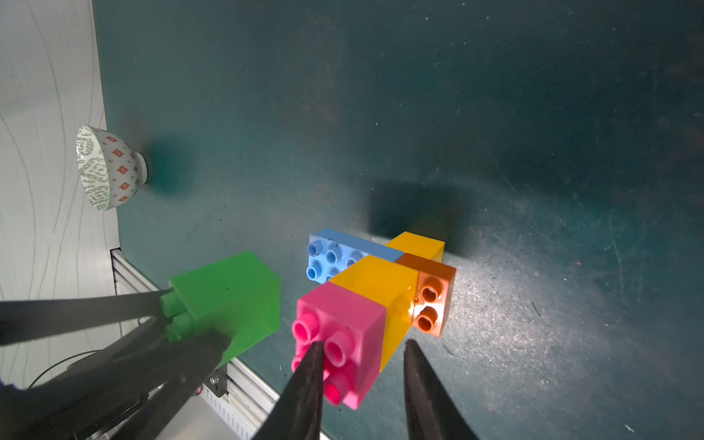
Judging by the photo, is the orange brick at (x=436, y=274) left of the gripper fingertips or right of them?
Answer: right
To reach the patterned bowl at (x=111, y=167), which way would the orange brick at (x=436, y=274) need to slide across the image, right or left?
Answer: left
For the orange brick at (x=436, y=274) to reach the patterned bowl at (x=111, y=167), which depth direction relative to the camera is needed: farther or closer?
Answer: farther
